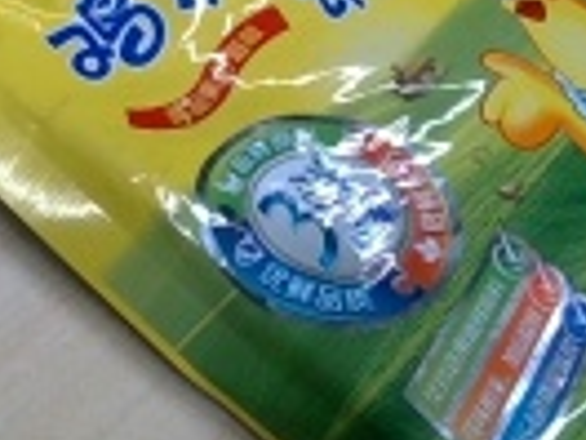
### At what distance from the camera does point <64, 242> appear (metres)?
~0.152 m.

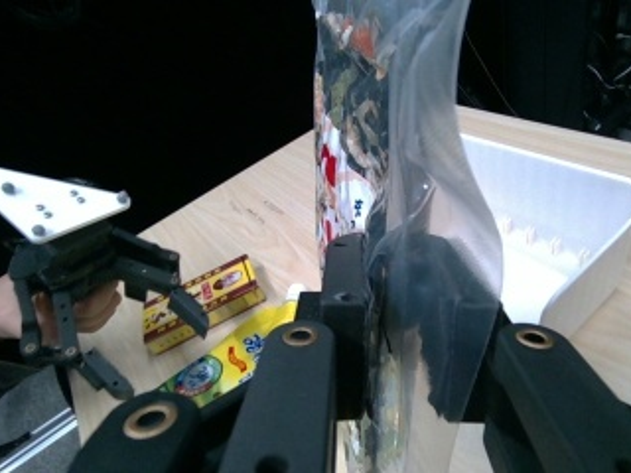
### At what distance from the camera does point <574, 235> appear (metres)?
~0.332 m.

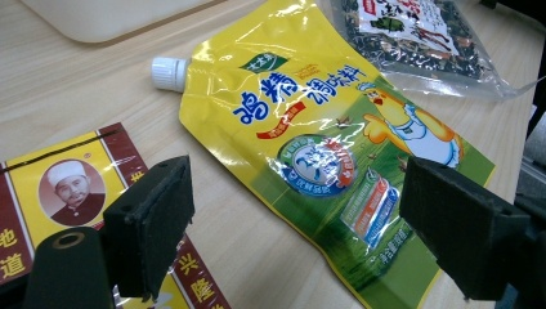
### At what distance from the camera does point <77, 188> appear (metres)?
~0.114 m.

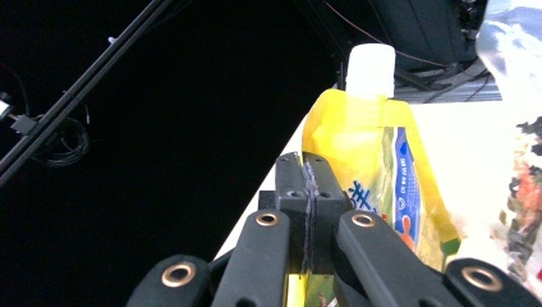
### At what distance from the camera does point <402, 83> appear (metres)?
~1.257 m.

